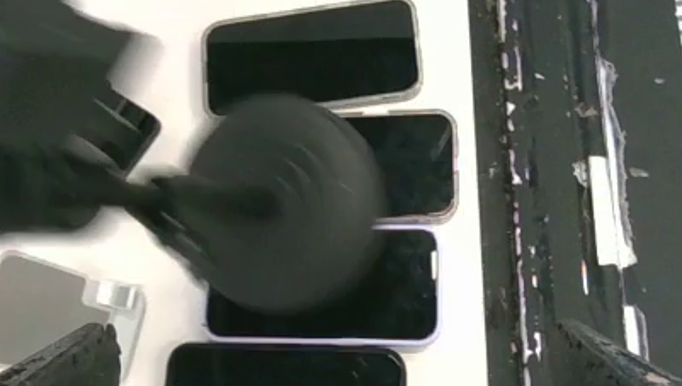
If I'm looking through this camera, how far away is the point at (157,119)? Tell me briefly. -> In this image, the depth of the point at (157,119) is roughly 517mm.
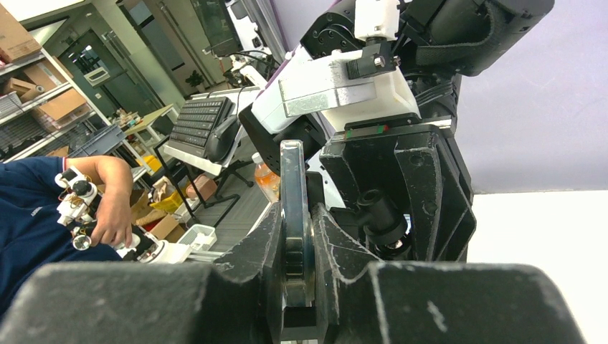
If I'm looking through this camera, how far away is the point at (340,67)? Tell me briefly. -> In this image, the depth of the point at (340,67) is roughly 153mm.
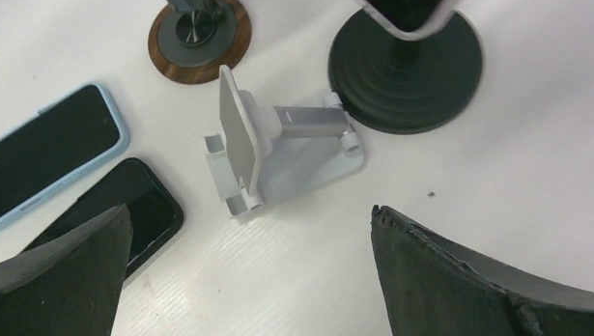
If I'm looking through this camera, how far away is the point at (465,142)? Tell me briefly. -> In this image, the depth of the point at (465,142) is roughly 309mm.
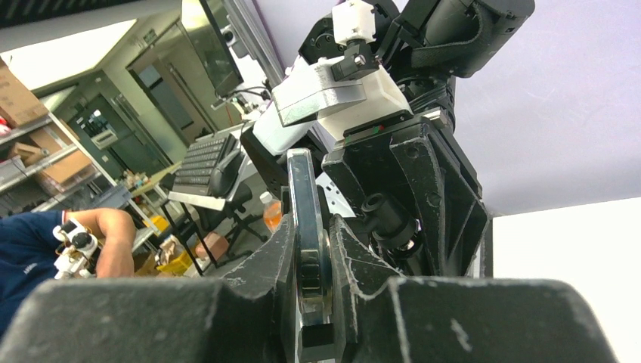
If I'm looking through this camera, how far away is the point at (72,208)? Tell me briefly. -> In this image, the depth of the point at (72,208) is roughly 2930mm.
